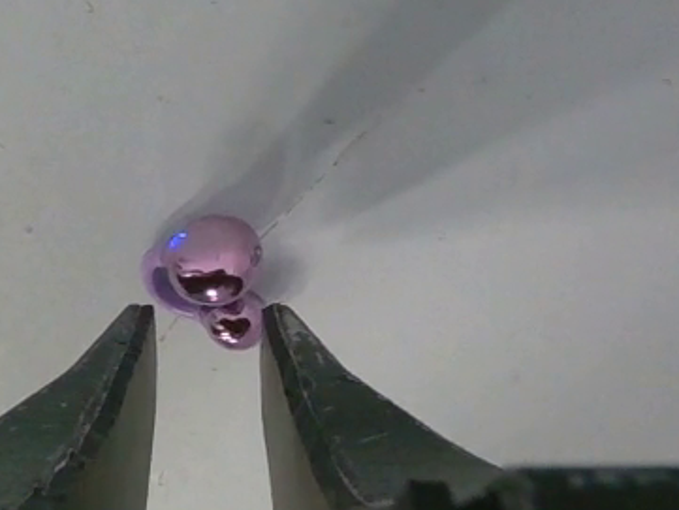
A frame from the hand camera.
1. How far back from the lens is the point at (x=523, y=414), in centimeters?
approx. 19.5cm
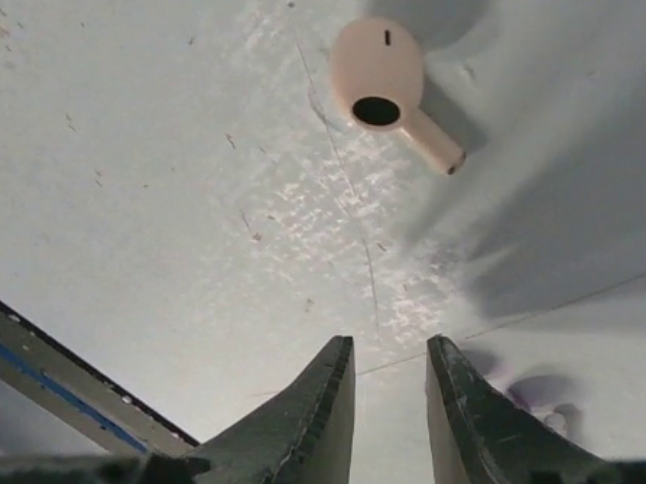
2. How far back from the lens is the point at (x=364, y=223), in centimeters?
approx. 14.1cm
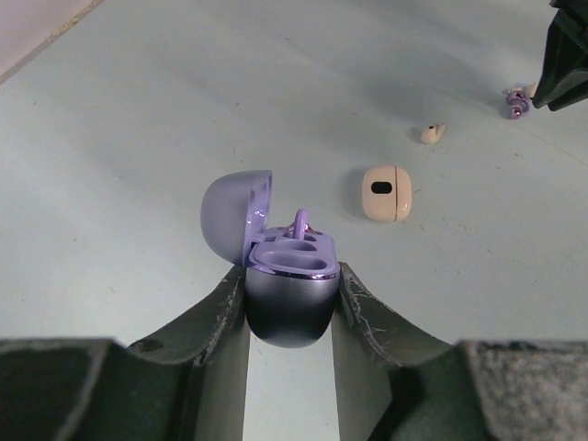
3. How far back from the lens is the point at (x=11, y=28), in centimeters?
approx. 46.3cm
